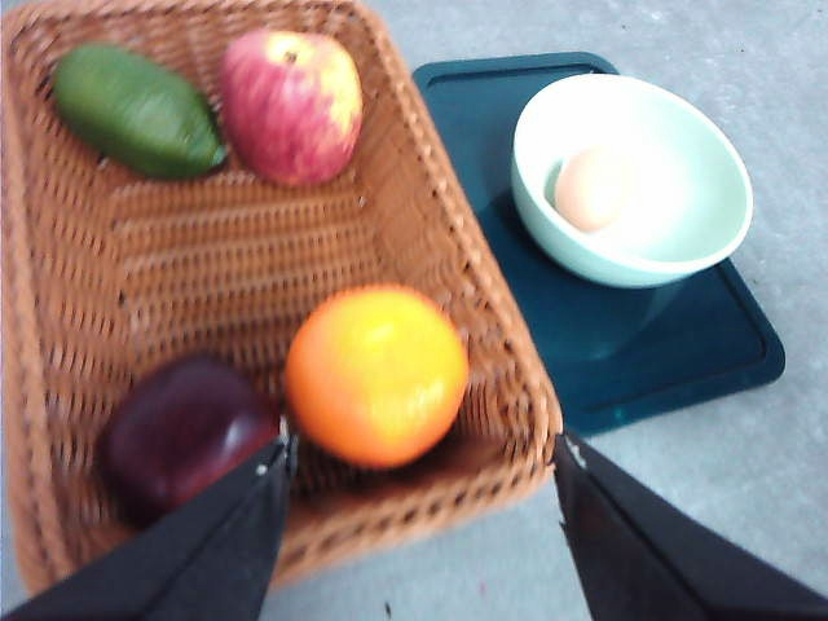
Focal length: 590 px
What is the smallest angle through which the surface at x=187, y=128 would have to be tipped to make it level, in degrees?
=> 43
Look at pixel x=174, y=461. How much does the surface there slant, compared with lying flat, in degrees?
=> 18
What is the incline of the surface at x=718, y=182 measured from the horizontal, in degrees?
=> 70
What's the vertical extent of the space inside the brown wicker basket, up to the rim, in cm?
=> 5.5
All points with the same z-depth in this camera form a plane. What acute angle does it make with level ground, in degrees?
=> 29
